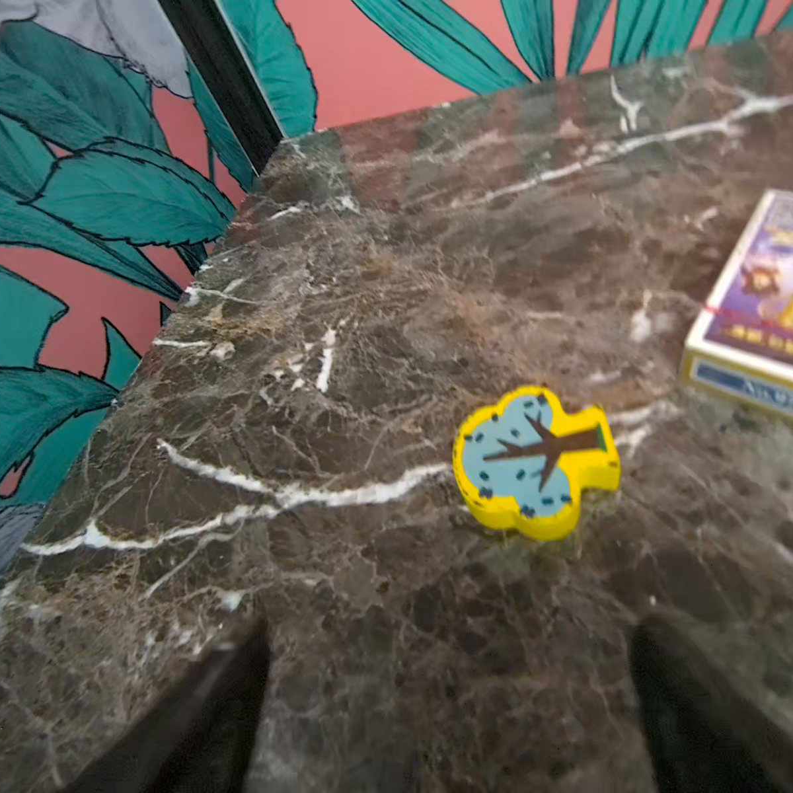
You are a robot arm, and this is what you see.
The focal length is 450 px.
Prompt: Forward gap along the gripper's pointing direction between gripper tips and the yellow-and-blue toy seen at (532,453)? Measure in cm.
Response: approx. 6.3 cm

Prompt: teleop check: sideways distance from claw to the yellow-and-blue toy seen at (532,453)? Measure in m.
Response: right 0.030 m

